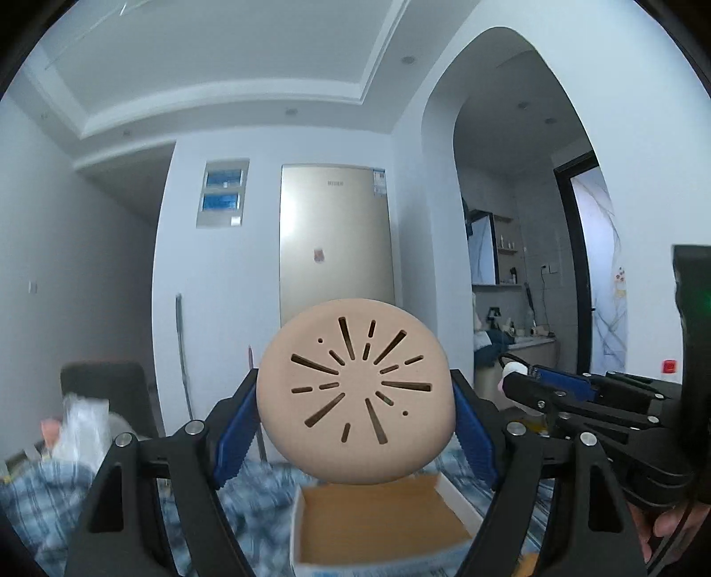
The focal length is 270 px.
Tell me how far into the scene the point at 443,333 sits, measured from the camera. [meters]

about 1.406 meters

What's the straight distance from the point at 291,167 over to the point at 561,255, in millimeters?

about 2041 millimeters

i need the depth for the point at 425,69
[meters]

about 1.197 meters

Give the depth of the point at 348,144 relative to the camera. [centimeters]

about 184.0 centimeters

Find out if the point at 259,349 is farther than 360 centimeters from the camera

no

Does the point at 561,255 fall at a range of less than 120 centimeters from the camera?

no

